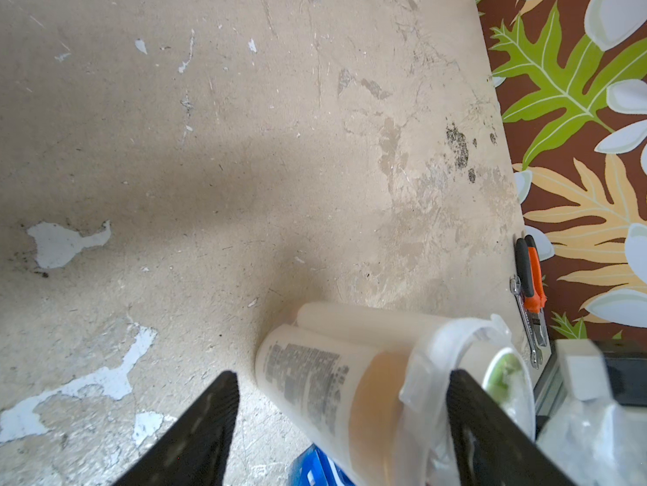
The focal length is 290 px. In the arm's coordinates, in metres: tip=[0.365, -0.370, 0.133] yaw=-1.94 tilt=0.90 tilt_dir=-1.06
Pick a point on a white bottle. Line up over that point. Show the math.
White bottle: at (315, 385)
Where the gripper would land: (231, 335)
Error right in the picture ≈ 0.018 m
Error up in the picture ≈ -0.013 m
Picture right, in the arm's axes = (cos(yaw), sin(yaw)) = (cos(-1.94), sin(-1.94)) = (-0.361, -0.933)
Picture up, in the arm's axes = (-sin(yaw), cos(yaw)) = (0.933, -0.361)
Move = error right × picture right + error up × picture up = 0.018 × (-0.361, -0.933) + (-0.013) × (0.933, -0.361) = (-0.019, -0.012) m
New position = tip + move = (0.365, -0.370) + (-0.019, -0.012) = (0.346, -0.382) m
Length of the move = √((-0.019)² + (-0.012)²) = 0.022 m
Lined up before moving (within 0.02 m)? 0.022 ≥ 0.02, so no
